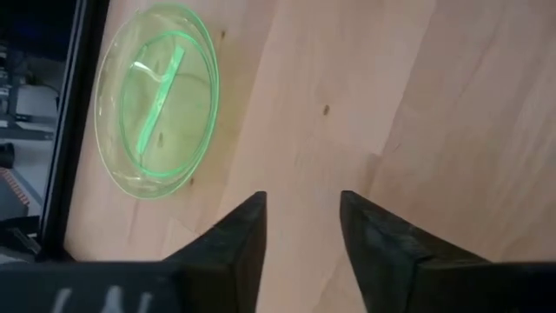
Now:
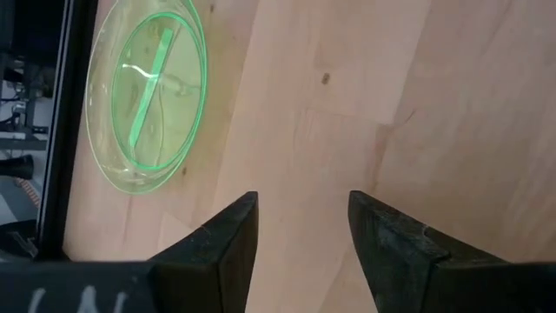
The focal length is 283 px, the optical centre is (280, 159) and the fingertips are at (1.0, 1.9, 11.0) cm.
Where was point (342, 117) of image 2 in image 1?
[339, 145]
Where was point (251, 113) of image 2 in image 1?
[257, 135]
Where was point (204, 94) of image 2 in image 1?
[213, 113]
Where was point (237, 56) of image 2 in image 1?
[246, 82]
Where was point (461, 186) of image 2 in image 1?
[436, 210]
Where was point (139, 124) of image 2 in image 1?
[147, 134]
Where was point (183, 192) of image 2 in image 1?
[190, 200]
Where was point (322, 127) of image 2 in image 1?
[321, 152]
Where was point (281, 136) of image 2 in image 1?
[285, 157]
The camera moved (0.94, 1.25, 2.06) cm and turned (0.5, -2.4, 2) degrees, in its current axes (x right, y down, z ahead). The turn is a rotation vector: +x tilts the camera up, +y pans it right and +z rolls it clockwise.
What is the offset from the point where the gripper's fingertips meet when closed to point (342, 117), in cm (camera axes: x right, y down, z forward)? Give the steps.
Same point in image 1: (339, 145)
Lens distortion: small
With the camera's turn undone = (339, 145) rotated by (-0.5, 2.4, -2) degrees = (351, 145)
Parallax in y = 145 - 117 = 28 px
Pixels from centre = 145 - 159 = -14 px
Depth = (focal length · move down - pixels from centre · move ahead) / parallax = (283 · 1.25 - (-14) · 2.06) / 28 = (353.75 - (-28.84)) / 28 = 382.59 / 28 = 13.7 cm
Right of the camera = (x - centre x) · depth / focal length = (342 - 280) · 13.7 / 283 = 3.0 cm
Down from the camera = (y - centre y) · depth / focal length = (117 - 159) · 13.7 / 283 = -2.0 cm
Offset = (right, down, depth) - fingertips = (3.0, -2.0, 13.7) - (1.0, 1.9, 11.0) = (2.0, -3.9, 2.7) cm
Is that point where the fingertips would close? no
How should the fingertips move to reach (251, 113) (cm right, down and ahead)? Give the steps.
Same point in image 1: (257, 135)
Lens distortion: small
With the camera's turn undone = (257, 135) rotated by (-0.5, 2.4, -2) degrees = (268, 138)
Parallax in y = 138 - 113 = 25 px
Pixels from centre = 138 - 159 = -21 px
Depth = (focal length · move down - pixels from centre · move ahead) / parallax = (283 · 1.25 - (-21) · 2.06) / 25 = (353.75 - (-43.26)) / 25 = 397.01 / 25 = 15.9 cm
Right of the camera = (x - centre x) · depth / focal length = (251 - 280) · 15.9 / 283 = -1.6 cm
Down from the camera = (y - centre y) · depth / focal length = (113 - 159) · 15.9 / 283 = -2.6 cm
Offset = (right, down, depth) - fingertips = (-1.6, -2.6, 15.9) - (1.0, 1.9, 11.0) = (-2.6, -4.5, 4.9) cm
Is that point where the fingertips would close? no
